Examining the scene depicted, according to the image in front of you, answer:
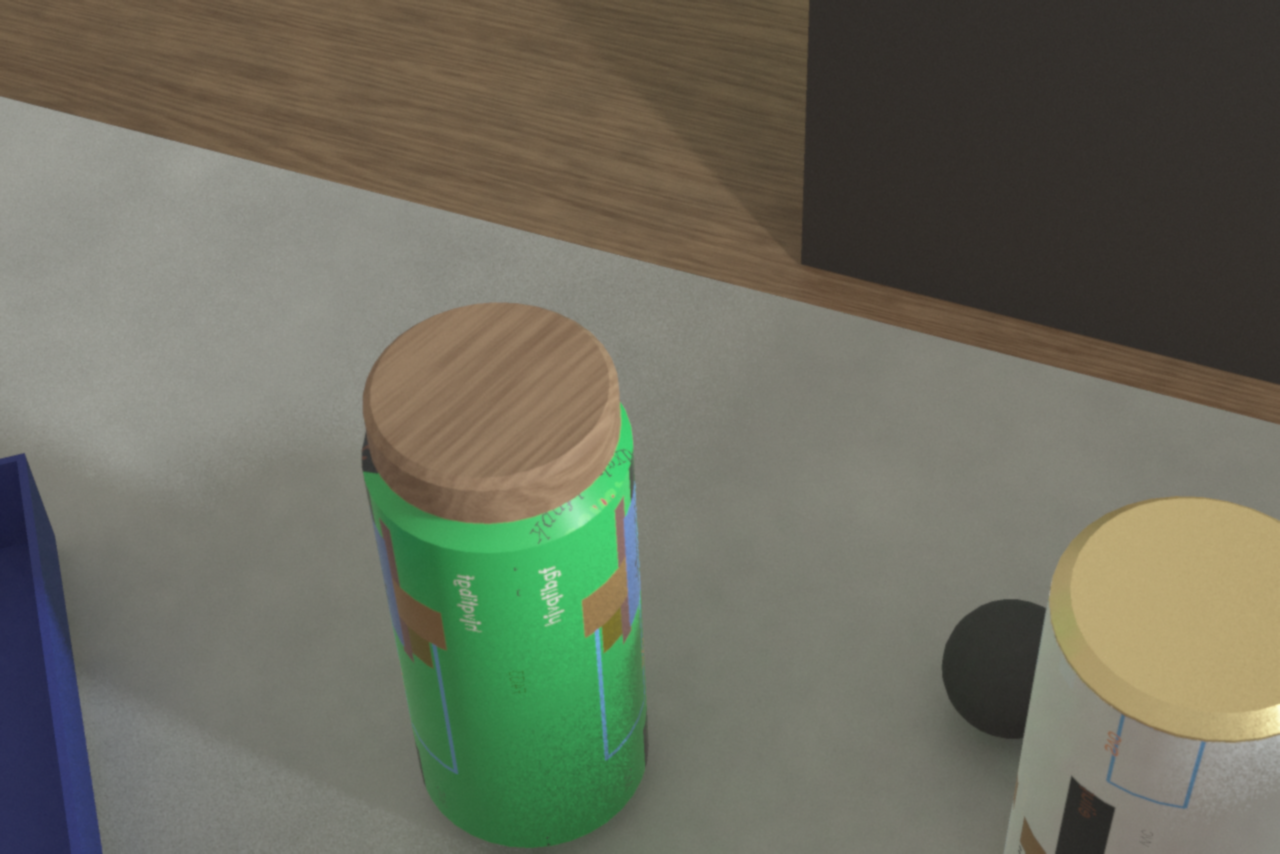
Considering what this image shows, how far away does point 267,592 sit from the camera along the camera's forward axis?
634mm

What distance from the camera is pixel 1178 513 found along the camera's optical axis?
485 mm

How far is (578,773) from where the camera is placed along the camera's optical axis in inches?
21.53

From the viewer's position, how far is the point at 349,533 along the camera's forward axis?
2.124ft

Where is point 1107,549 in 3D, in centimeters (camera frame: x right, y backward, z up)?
(10.3, -47.9, -2.7)

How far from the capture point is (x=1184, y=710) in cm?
45.1

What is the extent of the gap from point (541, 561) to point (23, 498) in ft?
0.64

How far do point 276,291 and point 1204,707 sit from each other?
37.1 centimetres

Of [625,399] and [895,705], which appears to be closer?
[895,705]

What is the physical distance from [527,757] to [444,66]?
5.440ft

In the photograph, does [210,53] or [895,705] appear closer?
[895,705]

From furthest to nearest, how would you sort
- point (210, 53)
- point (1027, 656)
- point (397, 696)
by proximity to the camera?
point (210, 53), point (397, 696), point (1027, 656)

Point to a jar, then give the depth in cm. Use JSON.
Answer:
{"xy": [511, 568], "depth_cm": 48.0}

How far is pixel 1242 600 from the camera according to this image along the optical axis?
469mm

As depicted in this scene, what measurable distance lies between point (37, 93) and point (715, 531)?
5.368 ft

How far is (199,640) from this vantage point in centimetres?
62.3

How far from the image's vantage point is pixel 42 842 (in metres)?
0.57

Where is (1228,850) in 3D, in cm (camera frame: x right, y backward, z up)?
(13.1, -48.3, -9.4)
